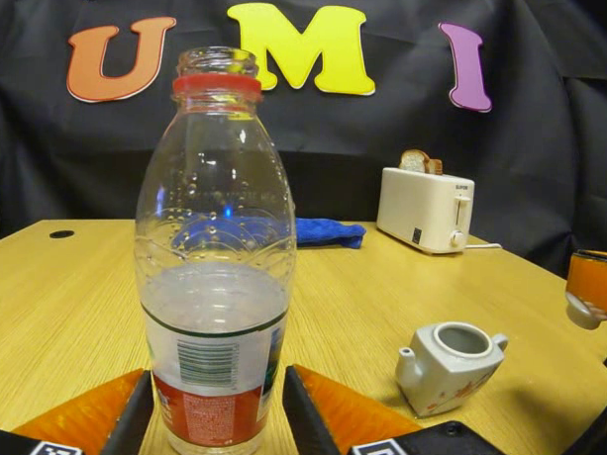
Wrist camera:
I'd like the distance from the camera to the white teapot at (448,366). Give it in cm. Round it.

15 cm.

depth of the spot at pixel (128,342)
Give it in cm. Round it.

21 cm.

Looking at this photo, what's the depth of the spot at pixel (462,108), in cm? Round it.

73 cm.

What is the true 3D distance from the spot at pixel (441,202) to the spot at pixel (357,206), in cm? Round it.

24 cm.

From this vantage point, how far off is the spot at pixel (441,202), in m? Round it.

0.50 m.

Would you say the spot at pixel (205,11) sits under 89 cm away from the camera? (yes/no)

Yes.

